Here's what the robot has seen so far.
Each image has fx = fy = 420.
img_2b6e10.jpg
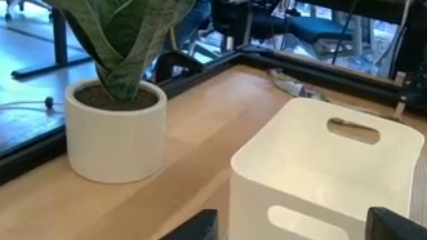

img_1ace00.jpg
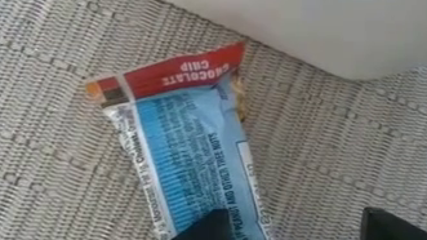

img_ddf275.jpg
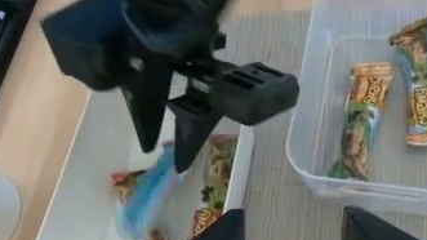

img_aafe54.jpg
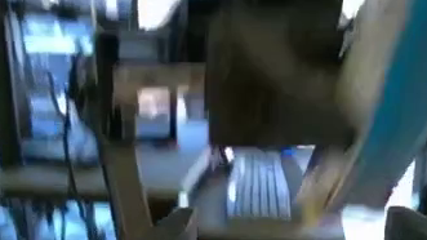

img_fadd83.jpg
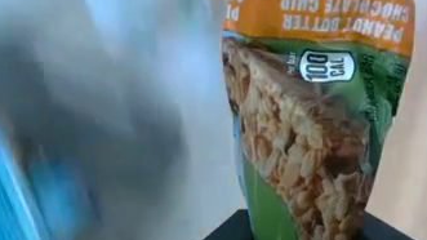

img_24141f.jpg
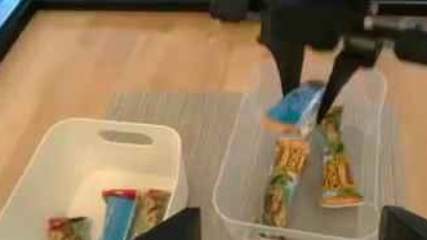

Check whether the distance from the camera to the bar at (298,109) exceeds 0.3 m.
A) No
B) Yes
B
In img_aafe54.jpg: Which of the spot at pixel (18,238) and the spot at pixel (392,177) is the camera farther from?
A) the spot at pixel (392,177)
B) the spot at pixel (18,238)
B
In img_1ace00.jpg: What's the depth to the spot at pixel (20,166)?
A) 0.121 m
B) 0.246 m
A
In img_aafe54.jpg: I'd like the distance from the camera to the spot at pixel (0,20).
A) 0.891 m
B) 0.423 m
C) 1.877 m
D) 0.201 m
A
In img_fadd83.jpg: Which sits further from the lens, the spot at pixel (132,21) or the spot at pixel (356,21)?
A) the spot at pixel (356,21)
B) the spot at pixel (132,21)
B
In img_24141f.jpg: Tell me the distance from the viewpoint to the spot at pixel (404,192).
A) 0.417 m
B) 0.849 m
A
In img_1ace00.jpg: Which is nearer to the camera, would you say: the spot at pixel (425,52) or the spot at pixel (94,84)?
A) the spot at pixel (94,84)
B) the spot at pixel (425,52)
B
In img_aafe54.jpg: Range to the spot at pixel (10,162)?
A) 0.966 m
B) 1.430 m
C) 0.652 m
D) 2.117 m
A
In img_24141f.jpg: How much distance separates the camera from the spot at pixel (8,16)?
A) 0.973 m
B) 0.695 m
B
